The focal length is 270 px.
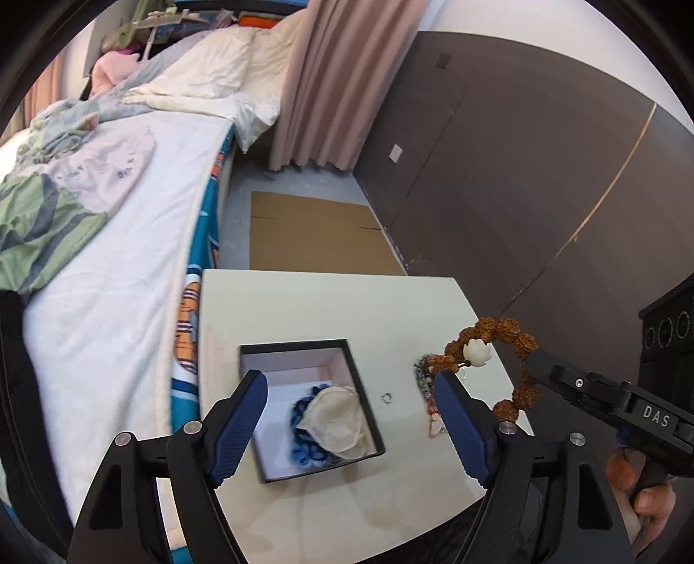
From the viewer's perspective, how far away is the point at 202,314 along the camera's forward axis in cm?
27.9

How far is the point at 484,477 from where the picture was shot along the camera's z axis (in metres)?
0.059

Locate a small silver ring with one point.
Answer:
(385,397)

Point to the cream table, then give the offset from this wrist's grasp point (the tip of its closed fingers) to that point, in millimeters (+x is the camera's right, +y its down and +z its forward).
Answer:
(329,303), offset (-27, -32, 231)

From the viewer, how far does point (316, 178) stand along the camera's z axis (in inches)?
61.89

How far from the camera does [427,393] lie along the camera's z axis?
1.053 ft

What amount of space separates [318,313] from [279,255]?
2.492 ft

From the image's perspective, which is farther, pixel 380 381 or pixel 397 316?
pixel 397 316

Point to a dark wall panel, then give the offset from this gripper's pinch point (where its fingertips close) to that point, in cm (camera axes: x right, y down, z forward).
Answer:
[520,173], offset (55.6, -45.1, 53.2)

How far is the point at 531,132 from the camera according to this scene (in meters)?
0.589

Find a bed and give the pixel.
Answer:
(113, 282)

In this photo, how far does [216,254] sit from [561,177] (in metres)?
0.920

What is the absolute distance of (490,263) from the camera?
81.2cm

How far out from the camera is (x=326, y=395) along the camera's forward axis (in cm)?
23.1

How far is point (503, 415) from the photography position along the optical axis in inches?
4.84

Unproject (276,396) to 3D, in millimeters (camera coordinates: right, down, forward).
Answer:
(-74, 97, 253)

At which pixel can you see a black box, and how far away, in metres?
(367, 451), 0.208 metres

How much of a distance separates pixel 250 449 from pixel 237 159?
170.8cm

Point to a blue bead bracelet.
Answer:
[303,451]

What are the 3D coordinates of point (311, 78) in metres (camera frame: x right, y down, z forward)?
(-0.198, -1.178, 1.035)

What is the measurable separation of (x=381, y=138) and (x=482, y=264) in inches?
42.88

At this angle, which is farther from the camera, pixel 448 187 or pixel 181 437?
pixel 448 187

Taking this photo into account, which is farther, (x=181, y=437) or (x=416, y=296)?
(x=416, y=296)
